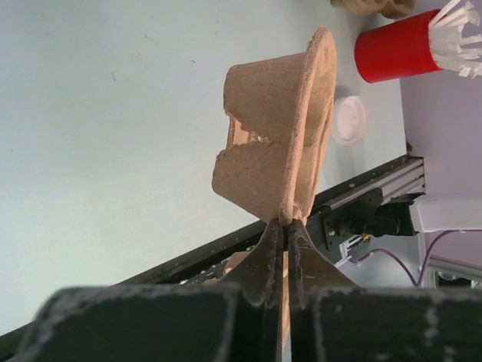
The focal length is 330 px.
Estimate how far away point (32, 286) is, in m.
0.342
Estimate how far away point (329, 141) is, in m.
0.634
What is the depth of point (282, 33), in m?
0.538
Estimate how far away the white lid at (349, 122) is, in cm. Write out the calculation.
Real size ≈ 9.0 cm
Opposite edges: (349, 96), (349, 144)
Size in the image = 144 − 96 = 48 px
Distance = focal length × real size / size in the image = 330 × 9.0 / 48 = 61.9 cm
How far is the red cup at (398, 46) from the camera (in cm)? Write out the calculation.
Real size ≈ 14.5 cm
Opposite edges: (355, 55), (428, 41)
Size in the image = √((428 − 355)² + (55 − 41)²) = 74 px
Distance = focal length × real size / size in the image = 330 × 14.5 / 74 = 64.7 cm
